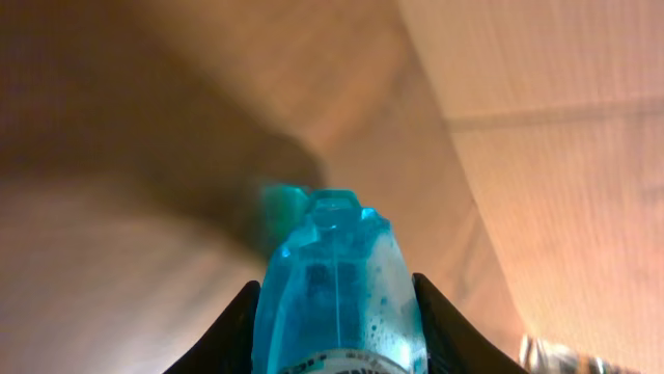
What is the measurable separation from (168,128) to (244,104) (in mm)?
41

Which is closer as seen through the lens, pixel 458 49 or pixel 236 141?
pixel 236 141

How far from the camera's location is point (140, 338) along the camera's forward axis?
0.14m

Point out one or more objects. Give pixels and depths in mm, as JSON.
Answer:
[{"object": "blue bottle", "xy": [337, 259], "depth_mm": 76}]

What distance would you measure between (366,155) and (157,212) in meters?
0.14

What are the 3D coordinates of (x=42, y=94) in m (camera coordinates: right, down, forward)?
(-0.102, -0.032, 0.118)

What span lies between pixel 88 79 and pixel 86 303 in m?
0.09

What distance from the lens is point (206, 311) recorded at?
162 millimetres

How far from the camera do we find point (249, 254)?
0.18 meters

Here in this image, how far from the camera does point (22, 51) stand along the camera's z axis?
11.4cm

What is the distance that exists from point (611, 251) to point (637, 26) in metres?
0.22

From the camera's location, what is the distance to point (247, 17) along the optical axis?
0.17 meters

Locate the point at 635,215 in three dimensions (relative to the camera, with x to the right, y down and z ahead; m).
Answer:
(0.279, 0.027, 0.303)

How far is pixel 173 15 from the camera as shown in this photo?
0.15 m

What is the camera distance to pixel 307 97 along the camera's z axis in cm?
20.4

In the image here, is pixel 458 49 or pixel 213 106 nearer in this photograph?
pixel 213 106

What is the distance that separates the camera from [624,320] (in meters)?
0.39
